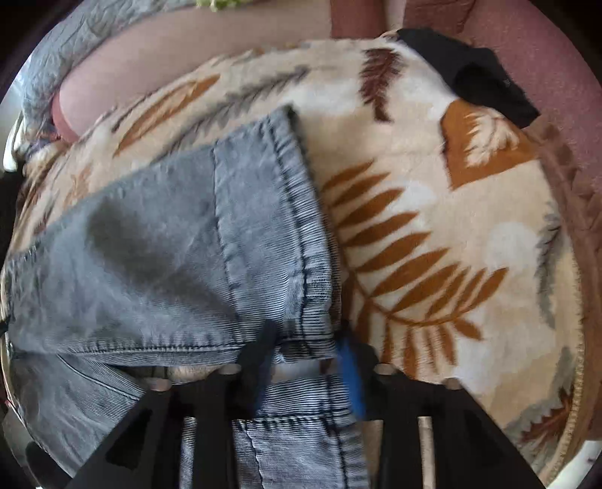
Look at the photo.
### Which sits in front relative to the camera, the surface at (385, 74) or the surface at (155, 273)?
the surface at (155, 273)

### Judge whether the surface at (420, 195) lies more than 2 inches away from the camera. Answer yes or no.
yes

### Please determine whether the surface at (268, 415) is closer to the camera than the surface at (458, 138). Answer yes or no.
yes

